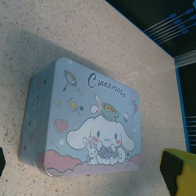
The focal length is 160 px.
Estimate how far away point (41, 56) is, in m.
0.253
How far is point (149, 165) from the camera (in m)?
0.402
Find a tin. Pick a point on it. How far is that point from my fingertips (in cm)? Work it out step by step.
Where the fingertips would meet: pixel (80, 156), depth ≈ 9.3 cm
Tin: pixel (82, 122), depth ≈ 18.5 cm
Forward = object depth − fingertip depth = 18.5 − 9.3 = 9.2 cm
Right of the fingertips ≈ 0.4 cm
Down from the fingertips ≈ -0.5 cm
Distance = √(forward² + right² + down²) = √(9.2² + 0.4² + (-0.5)²) = 9.2 cm
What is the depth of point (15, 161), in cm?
20.1
